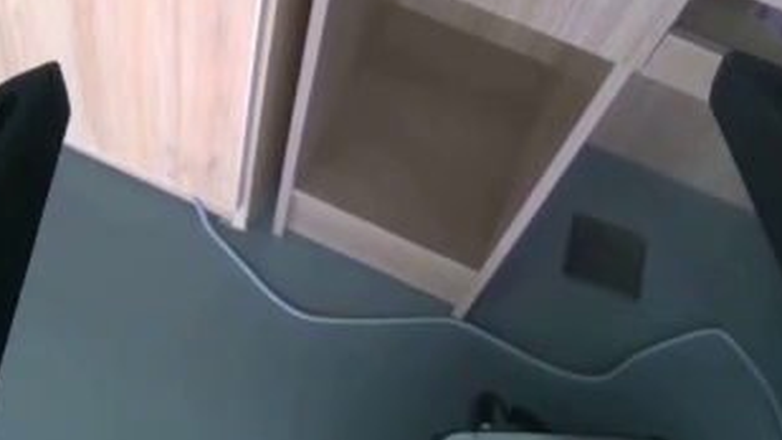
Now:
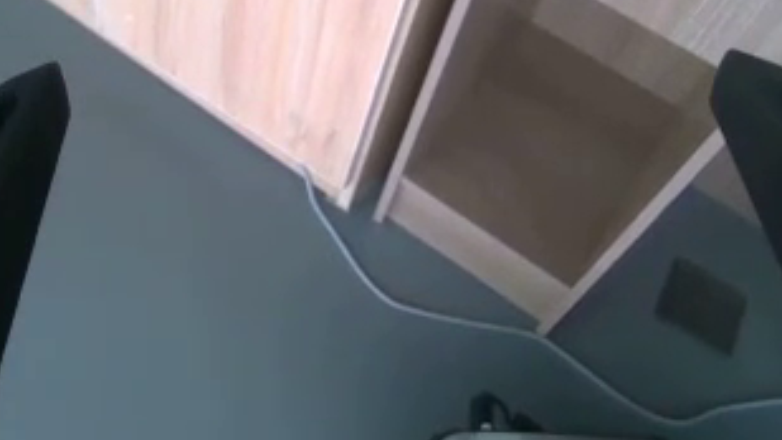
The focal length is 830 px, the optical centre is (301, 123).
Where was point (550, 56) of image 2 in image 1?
[422, 37]
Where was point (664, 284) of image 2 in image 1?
[567, 243]
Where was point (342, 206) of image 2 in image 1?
[239, 226]
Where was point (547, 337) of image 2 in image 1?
[464, 319]
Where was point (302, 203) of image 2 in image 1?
[197, 231]
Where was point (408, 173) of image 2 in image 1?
[298, 184]
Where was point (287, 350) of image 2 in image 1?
[205, 388]
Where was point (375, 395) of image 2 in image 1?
[303, 416]
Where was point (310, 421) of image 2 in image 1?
out of view
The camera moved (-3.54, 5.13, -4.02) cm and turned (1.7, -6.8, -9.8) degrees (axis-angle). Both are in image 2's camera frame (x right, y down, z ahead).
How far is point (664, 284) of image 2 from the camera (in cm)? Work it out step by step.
Same point in image 1: (567, 243)
Lens distortion: small
Corrected for the turn = (567, 243) rotated by (-1.7, 6.8, 9.8) degrees = (654, 329)
Shift in y = 329 - 284 = 45 px
Pixels from centre = 329 - 123 = 206 px
Depth = (focal length * move down - pixels from centre * move ahead) / shift = (830 * 5.13 - 206 * (-4.02)) / 45 = (4257.9 - (-828.12)) / 45 = 5086.02 / 45 = 113.0 cm
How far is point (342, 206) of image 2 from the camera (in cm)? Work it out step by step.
Same point in image 1: (239, 226)
Lens distortion: small
Corrected for the turn = (239, 226) rotated by (-1.7, 6.8, 9.8) degrees = (318, 247)
Shift in y = 247 - 206 = 41 px
Pixels from centre = 247 - 123 = 124 px
Depth = (focal length * move down - pixels from centre * move ahead) / shift = (830 * 5.13 - 124 * (-4.02)) / 41 = (4257.9 - (-498.48)) / 41 = 4756.38 / 41 = 116.0 cm
